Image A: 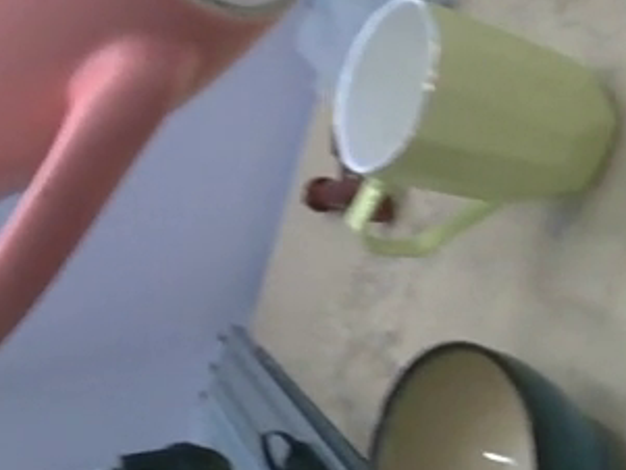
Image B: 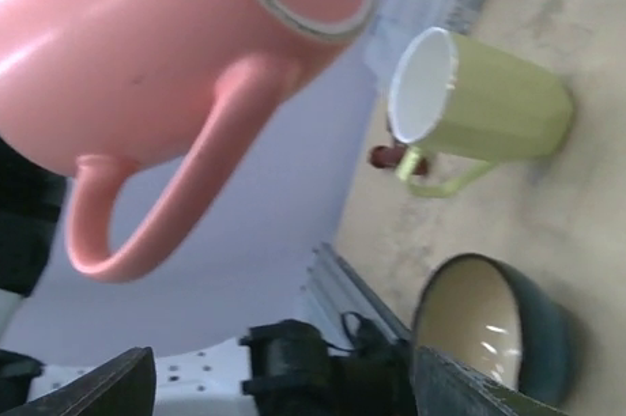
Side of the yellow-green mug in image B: right.
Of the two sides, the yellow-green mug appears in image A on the right.
